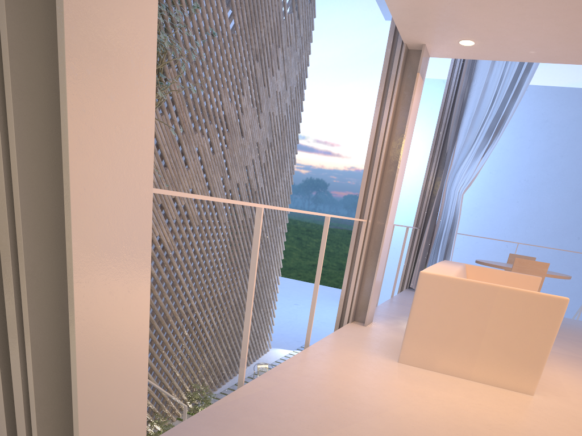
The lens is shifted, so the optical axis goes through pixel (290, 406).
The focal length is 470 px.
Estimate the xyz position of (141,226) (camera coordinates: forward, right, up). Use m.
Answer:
(0.65, -0.21, 0.25)

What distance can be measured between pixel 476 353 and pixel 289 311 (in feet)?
25.6

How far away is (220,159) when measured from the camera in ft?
12.5

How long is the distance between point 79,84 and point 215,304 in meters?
4.12

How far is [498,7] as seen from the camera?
1486 mm

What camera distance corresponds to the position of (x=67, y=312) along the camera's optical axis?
68 cm

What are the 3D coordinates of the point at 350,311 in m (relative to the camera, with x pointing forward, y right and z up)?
(2.34, 0.30, 0.47)

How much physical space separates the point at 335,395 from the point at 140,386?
733mm

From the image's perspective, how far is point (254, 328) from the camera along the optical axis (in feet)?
19.0

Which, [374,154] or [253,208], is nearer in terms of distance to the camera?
[374,154]

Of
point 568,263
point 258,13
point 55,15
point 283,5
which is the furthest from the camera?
point 568,263

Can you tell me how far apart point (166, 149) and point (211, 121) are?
72 cm

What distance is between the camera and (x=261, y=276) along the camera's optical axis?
5465mm

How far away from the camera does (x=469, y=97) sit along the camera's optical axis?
11.3ft

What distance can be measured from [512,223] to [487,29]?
8.29 meters

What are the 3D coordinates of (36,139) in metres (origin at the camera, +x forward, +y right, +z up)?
(0.56, -0.30, 0.32)

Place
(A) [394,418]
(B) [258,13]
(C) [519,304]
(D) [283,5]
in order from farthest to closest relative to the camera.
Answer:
(D) [283,5]
(B) [258,13]
(C) [519,304]
(A) [394,418]

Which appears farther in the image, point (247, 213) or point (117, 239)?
point (247, 213)

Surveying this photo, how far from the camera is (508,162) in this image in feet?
28.2

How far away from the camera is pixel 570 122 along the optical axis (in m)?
8.08

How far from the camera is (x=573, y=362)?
89.3 inches

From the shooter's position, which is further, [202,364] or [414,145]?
[414,145]

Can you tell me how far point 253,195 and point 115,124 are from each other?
4474 mm
